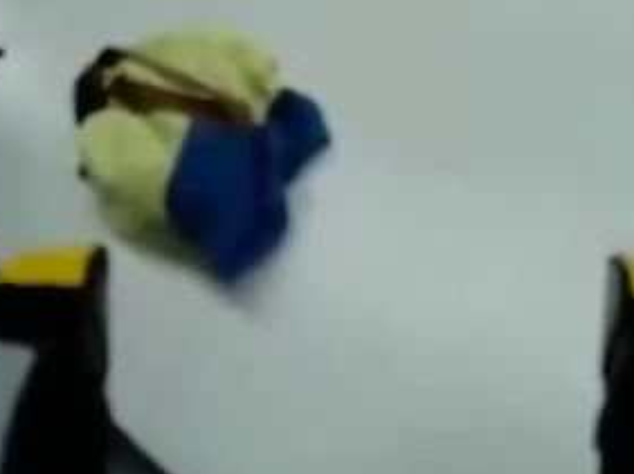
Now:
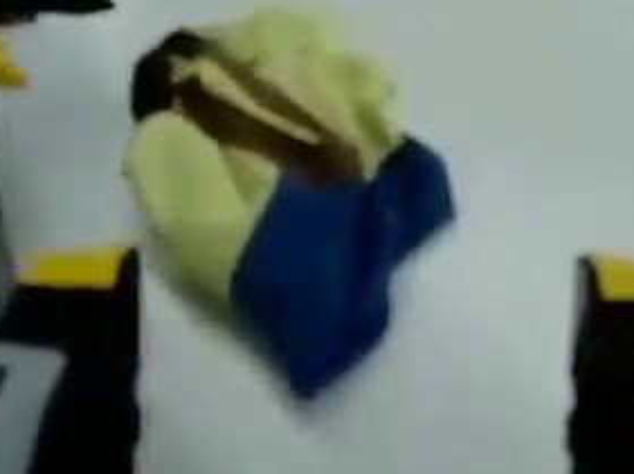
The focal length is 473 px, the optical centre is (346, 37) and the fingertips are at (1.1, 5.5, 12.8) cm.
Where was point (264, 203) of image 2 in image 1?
[180, 143]
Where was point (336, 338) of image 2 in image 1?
[245, 224]
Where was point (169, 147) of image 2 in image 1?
[106, 128]
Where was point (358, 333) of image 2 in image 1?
[263, 225]
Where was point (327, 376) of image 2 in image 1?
[243, 265]
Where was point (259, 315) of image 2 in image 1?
[188, 229]
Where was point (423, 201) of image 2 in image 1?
[303, 131]
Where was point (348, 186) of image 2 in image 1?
[243, 128]
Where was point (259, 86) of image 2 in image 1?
[170, 72]
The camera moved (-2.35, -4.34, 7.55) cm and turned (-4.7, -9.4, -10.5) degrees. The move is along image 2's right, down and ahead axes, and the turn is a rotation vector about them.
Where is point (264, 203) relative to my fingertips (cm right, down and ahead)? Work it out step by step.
Match in image 1: (180, 143)
Lens distortion: small
Corrected for the turn = (180, 143) rotated by (4.7, 9.4, 10.5) degrees = (252, 76)
Shift in y = 76 - 203 = -127 px
Pixels from centre = 76 - 37 = 39 px
Depth = (focal length * move down - pixels from centre * move ahead) / shift = (473 * (-4.34) - 39 * 7.55) / (-127) = (-2052.82 - 294.45) / (-127) = -2347.27 / (-127) = 18.5 cm
Right of the camera ≈ -3.4 cm
Down from the camera ≈ 6.8 cm
From the fingertips = (right, down, depth) - fingertips = (-3.4, 6.8, 18.5) - (1.1, 5.5, 12.8) = (-4.5, 1.3, 5.7) cm
Between the fingers? no
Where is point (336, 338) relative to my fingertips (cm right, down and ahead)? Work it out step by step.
Match in image 1: (245, 224)
Lens distortion: too large to triangulate
Depth ≈ 14.8 cm
Right of the camera ≈ -0.4 cm
Down from the camera ≈ 11.0 cm
From the fingertips = (right, down, depth) - fingertips = (-0.4, 11.0, 14.8) - (1.1, 5.5, 12.8) = (-1.5, 5.5, 2.0) cm
Between the fingers? no
